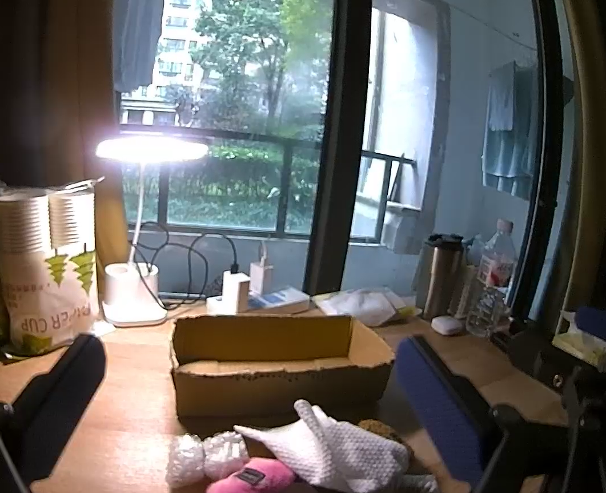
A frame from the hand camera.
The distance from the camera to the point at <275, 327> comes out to 47.0 centimetres.
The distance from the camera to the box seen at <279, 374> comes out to 34.1 centimetres.
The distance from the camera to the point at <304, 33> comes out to 69.0 centimetres.
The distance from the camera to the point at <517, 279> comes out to 110.2 centimetres.
